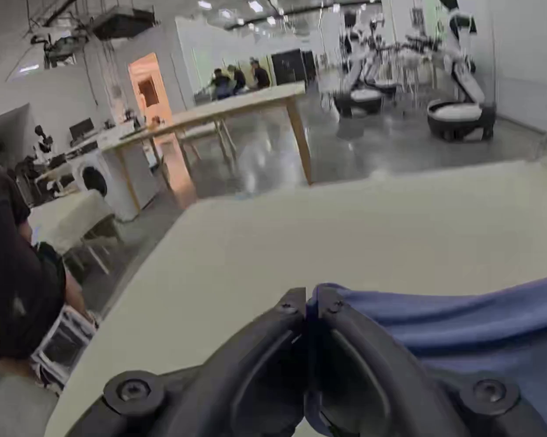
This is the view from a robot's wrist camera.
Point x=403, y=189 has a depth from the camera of 0.79 metres.
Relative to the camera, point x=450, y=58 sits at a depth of 1.54 metres.
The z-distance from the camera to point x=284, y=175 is 2.30 metres.
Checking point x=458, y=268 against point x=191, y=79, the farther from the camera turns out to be point x=191, y=79.
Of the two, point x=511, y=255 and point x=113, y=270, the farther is point x=113, y=270.
